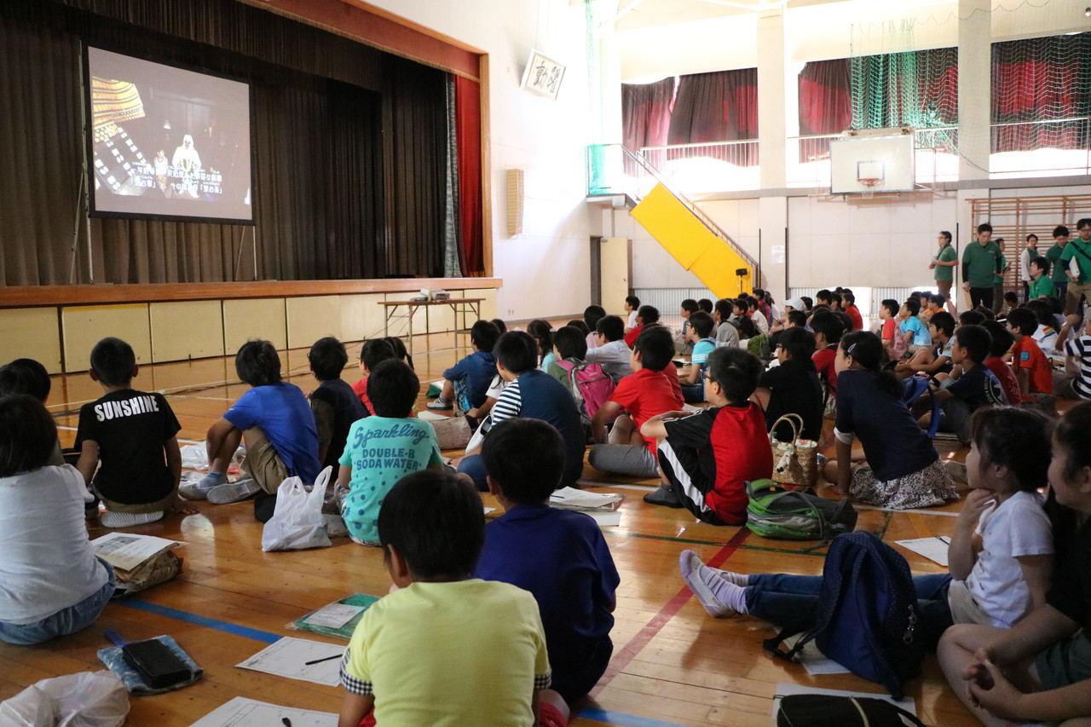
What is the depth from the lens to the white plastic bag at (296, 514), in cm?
358.2
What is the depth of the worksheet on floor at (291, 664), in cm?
252.3
